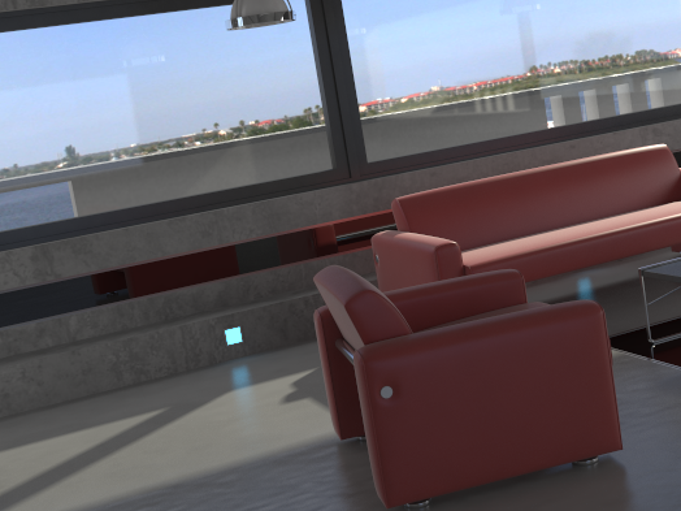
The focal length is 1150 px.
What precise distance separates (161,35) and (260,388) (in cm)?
260

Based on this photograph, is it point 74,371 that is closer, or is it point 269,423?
point 269,423

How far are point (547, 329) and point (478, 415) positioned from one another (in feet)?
1.44

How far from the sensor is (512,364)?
4569mm

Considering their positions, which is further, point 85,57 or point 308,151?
point 308,151

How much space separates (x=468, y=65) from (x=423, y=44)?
0.41m

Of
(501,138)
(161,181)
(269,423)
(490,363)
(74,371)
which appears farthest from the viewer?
(501,138)

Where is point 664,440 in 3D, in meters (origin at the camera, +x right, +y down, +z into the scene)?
(1.38, 0.79, 4.86)

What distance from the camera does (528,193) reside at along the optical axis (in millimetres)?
7898

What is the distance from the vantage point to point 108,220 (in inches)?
309

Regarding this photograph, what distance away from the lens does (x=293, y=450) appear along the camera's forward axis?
564 cm

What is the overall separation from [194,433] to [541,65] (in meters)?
4.35

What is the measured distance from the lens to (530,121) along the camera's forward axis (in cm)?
896

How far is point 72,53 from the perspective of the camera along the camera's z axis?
7722 mm

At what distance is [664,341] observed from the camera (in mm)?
6375

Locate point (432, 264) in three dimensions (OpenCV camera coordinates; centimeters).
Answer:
(55, 5, 686)

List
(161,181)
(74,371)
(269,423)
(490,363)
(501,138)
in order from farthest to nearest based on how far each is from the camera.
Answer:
1. (501,138)
2. (161,181)
3. (74,371)
4. (269,423)
5. (490,363)

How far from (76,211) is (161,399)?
1.55 m

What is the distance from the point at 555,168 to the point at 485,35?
135 cm

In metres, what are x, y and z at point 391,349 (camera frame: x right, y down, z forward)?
(0.20, 0.36, 4.51)

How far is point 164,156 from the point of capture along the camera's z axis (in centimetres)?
799

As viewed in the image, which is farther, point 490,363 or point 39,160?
point 39,160

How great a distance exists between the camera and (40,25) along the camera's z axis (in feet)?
24.9
